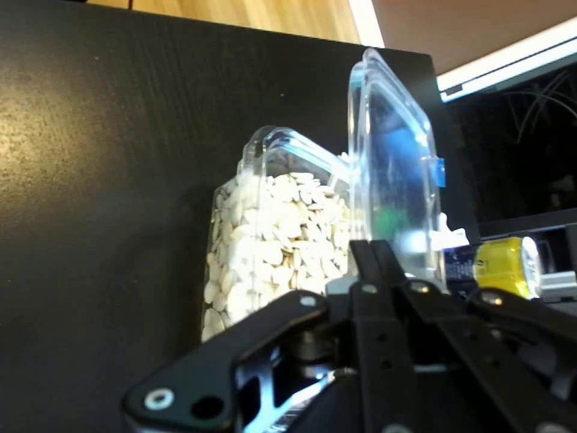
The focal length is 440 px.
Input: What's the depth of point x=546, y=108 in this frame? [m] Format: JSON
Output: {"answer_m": 3.558}
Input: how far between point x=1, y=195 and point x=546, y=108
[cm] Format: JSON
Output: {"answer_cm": 410.6}
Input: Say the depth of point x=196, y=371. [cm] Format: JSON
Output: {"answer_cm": 9.3}
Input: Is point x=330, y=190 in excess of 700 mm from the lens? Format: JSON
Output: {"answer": false}
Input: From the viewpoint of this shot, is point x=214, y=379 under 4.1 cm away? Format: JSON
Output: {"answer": false}
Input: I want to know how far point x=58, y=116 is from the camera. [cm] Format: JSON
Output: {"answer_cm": 24.4}
